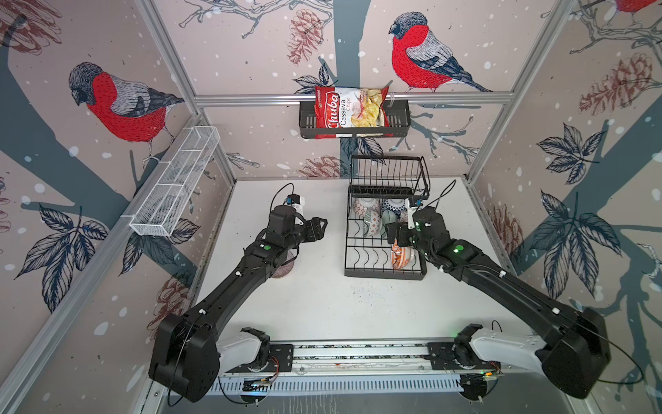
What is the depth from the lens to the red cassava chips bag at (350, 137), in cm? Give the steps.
Edge pixels: (316, 138), (383, 136)
True span ≈ 24.5 cm
Span in pixels = √((383 - 316)² + (138 - 136)²) = 67 px
Focal length ≈ 250 px
Depth = focal length × true span / span in pixels = 250 × 24.5 / 67 = 91.4 cm
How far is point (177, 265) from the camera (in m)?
0.876
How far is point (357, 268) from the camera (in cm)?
92.0
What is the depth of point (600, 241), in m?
0.647
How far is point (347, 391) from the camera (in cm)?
70.3
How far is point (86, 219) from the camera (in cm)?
56.9
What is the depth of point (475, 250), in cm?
55.9
